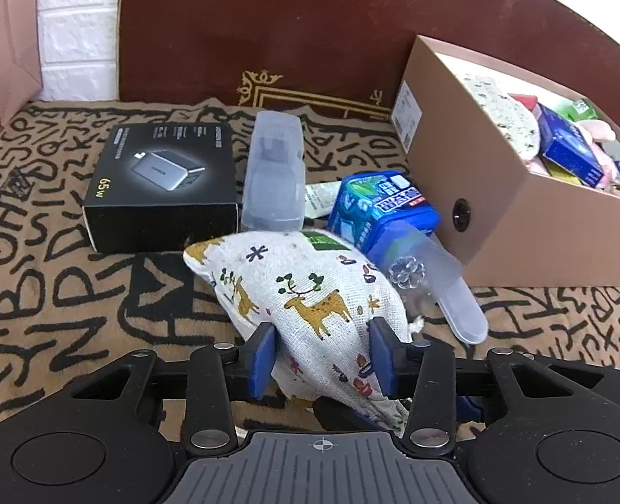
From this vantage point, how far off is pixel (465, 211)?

~10.4in

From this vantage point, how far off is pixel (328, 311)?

~5.7in

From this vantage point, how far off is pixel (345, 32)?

~14.5in

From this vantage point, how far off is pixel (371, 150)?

~15.2in

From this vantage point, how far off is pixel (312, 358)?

~5.4in

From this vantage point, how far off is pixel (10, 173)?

~10.2in

